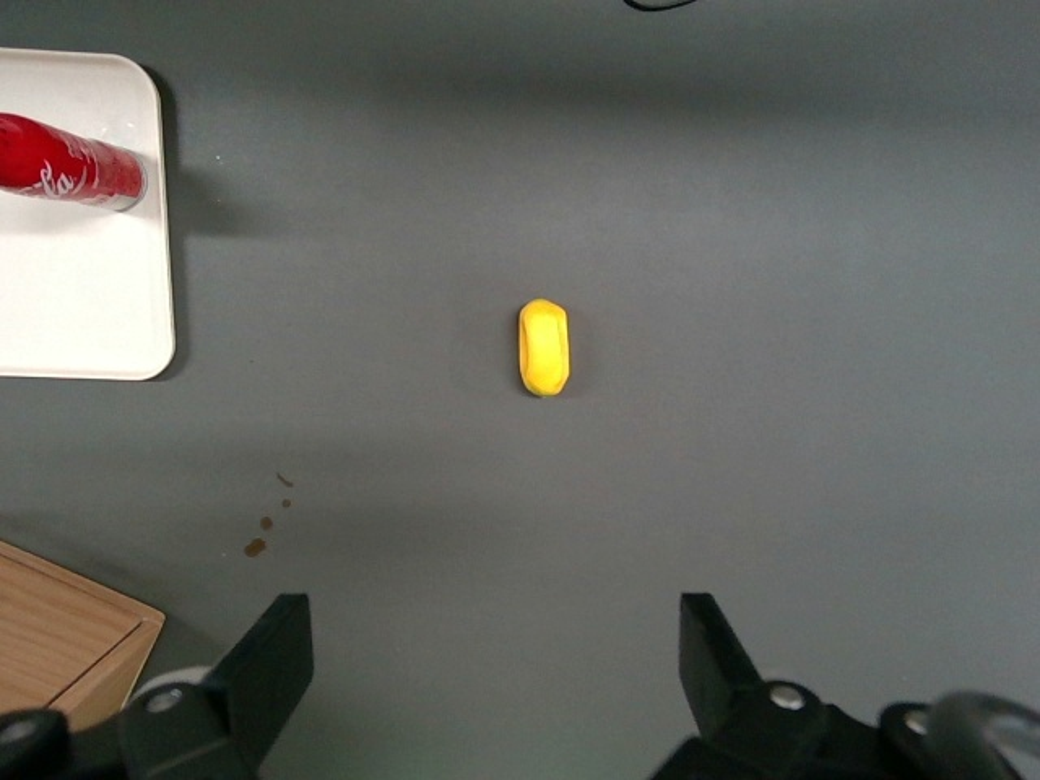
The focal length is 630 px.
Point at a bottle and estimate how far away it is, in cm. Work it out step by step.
Pixel: (73, 163)
Opposite edges: (60, 198), (76, 135)
Span in the image = sqrt((76 - 60)^2 + (198 - 135)^2) = 65 px
Actual span ≈ 4.8 cm
Distance from the camera = focal length * actual span / span in the image = 630 * 4.8 / 65 = 46.5 cm
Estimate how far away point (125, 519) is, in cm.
57.5
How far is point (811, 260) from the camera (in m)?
0.56
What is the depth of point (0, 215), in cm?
52.3
